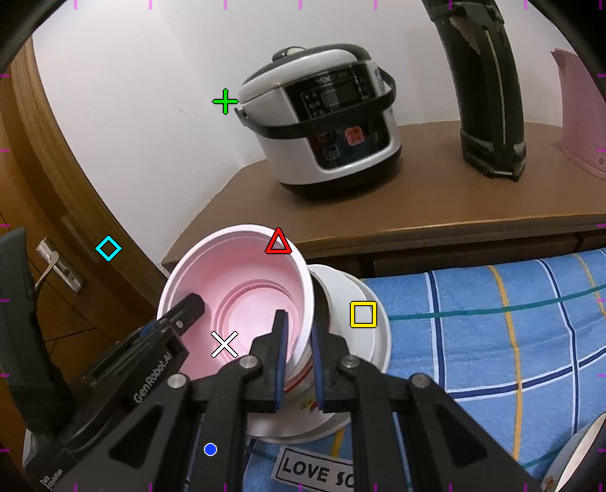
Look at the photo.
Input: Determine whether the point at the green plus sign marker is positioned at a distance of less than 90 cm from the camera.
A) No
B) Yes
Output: B) Yes
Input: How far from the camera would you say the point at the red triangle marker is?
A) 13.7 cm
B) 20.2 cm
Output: A) 13.7 cm
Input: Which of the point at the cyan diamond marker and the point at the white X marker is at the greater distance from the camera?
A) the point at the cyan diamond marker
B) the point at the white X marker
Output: A) the point at the cyan diamond marker
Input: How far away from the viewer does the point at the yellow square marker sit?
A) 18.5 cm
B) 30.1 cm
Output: A) 18.5 cm
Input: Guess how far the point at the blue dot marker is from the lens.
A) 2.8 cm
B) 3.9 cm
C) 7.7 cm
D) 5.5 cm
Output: B) 3.9 cm
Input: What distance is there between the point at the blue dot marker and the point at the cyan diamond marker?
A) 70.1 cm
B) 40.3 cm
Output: B) 40.3 cm
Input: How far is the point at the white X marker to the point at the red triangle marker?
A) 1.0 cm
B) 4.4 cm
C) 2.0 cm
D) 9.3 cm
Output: D) 9.3 cm
